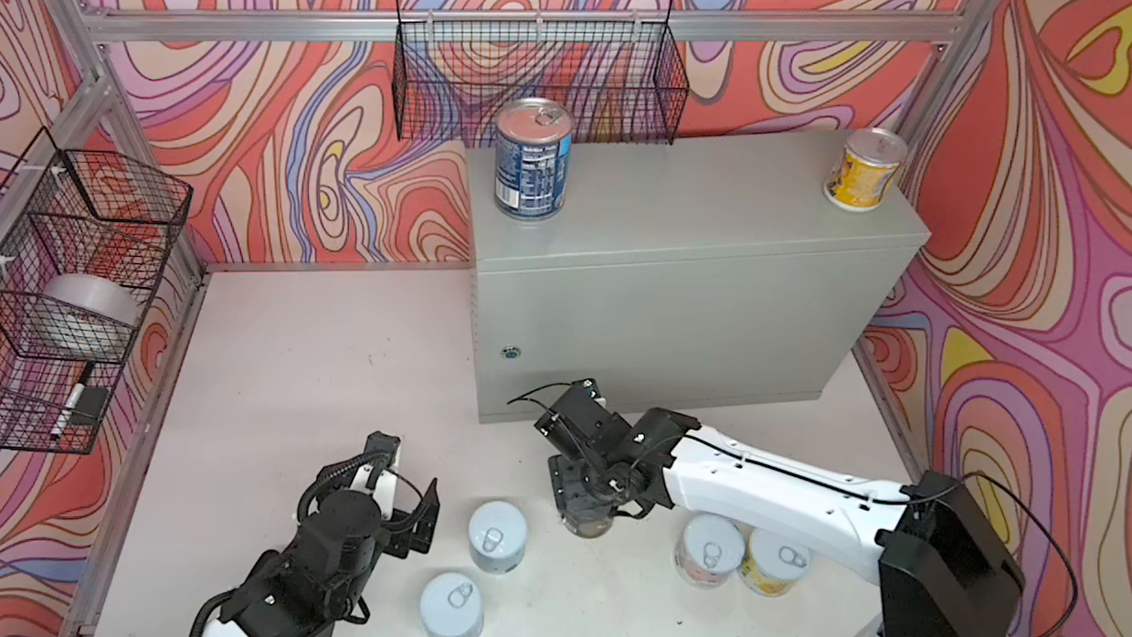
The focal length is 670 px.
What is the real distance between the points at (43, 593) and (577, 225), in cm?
80.6
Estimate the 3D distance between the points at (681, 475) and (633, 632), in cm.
35.8
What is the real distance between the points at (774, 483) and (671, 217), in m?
0.382
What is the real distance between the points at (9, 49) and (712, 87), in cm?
95.3
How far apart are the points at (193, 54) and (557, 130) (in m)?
0.580
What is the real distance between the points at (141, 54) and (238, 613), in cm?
80.3
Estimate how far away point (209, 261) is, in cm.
126.3
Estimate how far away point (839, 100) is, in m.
1.049
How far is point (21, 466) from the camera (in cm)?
80.9
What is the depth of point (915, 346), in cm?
106.5
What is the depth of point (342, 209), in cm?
119.2
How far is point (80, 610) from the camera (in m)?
0.884
